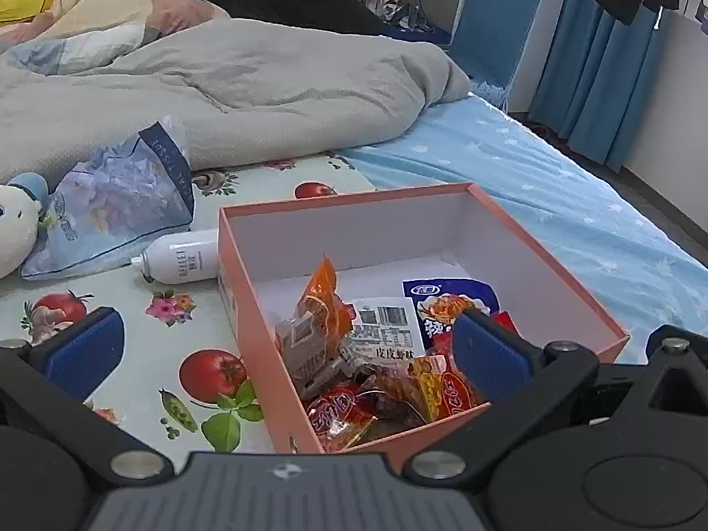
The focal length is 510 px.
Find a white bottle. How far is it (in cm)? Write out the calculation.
Pixel: (184, 259)
Opposite edges: (173, 233), (179, 284)
Apparent size = sqrt((179 - 173)**2 + (284 - 233)**2) = 51 px
Actual size ~ 5.9 cm
Distance from the camera = focal length * actual size / apparent size = 510 * 5.9 / 51 = 59.0 cm
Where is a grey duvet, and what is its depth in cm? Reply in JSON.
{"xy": [84, 108], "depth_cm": 79.2}
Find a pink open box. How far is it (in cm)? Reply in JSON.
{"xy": [345, 208], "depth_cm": 58.8}
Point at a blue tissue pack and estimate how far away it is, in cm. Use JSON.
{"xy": [120, 201], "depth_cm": 60.6}
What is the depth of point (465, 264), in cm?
66.0
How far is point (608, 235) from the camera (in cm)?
75.6
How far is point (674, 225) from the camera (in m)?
1.911
